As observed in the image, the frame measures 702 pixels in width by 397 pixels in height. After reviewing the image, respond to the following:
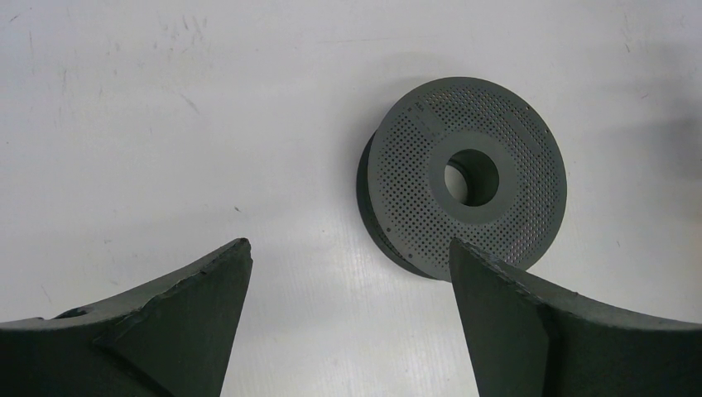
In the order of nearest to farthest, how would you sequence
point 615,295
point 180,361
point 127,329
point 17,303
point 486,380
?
1. point 127,329
2. point 180,361
3. point 486,380
4. point 17,303
5. point 615,295

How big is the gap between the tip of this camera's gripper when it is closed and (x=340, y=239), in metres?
0.232

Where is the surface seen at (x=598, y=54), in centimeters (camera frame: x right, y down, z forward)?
(31.8, -19.5, 46.3)

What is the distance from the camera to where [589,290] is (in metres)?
0.412

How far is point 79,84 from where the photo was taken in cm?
36.6

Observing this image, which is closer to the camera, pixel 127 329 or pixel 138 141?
pixel 127 329

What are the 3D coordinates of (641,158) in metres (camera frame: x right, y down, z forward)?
(0.362, -0.057, 0.448)

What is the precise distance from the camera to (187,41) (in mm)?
388

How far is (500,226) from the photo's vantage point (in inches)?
13.21

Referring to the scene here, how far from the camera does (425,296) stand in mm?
384

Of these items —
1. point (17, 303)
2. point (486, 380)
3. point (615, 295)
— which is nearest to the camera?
point (486, 380)

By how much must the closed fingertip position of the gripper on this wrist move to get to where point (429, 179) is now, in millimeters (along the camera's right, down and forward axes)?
(70, -40, 181)

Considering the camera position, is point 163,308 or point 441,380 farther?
point 441,380

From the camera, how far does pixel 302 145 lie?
1.277 ft

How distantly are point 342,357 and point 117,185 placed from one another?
28.5 cm

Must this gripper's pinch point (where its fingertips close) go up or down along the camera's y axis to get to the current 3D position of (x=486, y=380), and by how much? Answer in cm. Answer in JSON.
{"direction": "down", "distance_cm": 3.5}

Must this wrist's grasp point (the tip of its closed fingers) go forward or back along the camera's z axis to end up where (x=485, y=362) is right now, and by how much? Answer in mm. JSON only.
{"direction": "back", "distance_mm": 40}

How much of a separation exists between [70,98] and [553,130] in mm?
538

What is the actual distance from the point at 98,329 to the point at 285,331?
320mm

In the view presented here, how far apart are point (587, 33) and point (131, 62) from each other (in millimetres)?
555

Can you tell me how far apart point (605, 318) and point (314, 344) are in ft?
1.083

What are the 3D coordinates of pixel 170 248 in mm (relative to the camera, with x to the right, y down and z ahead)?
(-183, 45, 356)

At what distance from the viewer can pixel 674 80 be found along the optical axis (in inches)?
18.70

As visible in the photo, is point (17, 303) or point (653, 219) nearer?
point (17, 303)

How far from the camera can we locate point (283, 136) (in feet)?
1.272

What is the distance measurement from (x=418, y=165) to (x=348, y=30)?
199 millimetres

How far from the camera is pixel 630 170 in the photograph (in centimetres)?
44.3
